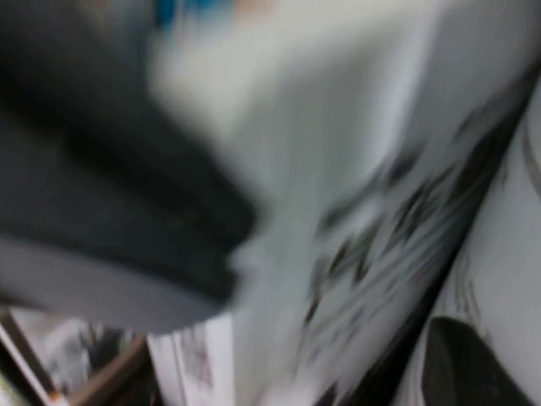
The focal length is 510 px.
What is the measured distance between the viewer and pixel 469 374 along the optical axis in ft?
0.29

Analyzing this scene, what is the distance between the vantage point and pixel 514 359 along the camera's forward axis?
0.10 meters

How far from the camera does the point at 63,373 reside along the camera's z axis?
186 millimetres

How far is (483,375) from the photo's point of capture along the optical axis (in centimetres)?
8.7

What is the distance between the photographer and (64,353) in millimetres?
182

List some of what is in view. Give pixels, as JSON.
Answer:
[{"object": "book", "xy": [379, 238]}]

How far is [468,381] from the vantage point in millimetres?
86

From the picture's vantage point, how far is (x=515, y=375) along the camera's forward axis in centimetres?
9.7
